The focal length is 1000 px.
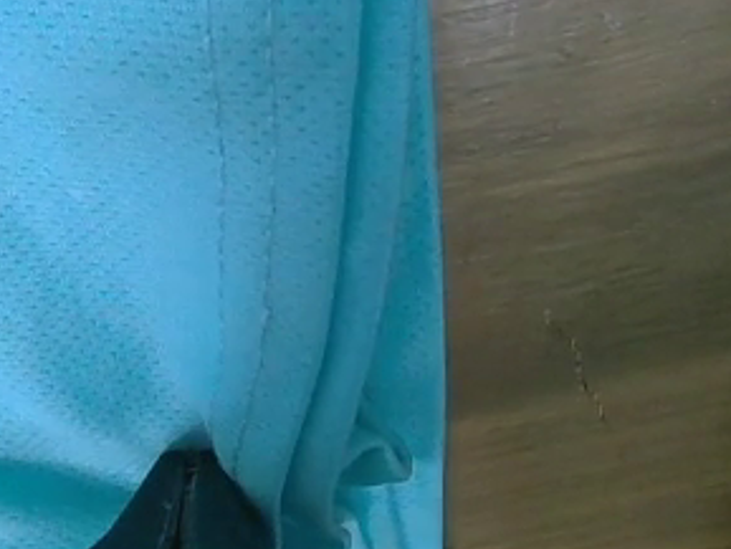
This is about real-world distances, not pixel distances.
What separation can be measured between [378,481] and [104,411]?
0.041 meters

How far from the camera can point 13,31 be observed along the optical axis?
10.5cm

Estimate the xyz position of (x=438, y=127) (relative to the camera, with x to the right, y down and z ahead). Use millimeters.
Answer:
(8, -17, 119)

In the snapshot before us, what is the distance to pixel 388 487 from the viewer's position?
14.7 cm

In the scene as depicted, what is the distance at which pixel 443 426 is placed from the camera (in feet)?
0.470

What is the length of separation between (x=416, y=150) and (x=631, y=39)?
2.6 centimetres

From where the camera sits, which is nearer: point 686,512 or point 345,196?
point 345,196

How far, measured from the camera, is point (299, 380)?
0.416 ft

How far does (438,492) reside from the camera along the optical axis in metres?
0.151

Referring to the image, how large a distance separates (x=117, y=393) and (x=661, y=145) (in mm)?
75

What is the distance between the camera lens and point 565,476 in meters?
0.154

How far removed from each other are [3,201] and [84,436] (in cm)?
3.8

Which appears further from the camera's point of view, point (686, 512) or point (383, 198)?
point (686, 512)

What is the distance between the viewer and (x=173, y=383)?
13.1cm

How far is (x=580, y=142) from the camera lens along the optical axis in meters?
0.121

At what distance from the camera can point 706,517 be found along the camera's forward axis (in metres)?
0.161

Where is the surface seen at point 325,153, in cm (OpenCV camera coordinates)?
(-0.5, -1.3, 11.2)

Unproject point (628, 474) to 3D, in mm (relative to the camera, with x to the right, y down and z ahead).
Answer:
(39, 30, 154)

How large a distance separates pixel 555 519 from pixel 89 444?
7.4cm

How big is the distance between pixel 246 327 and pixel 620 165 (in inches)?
1.92

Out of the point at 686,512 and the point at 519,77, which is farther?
the point at 686,512
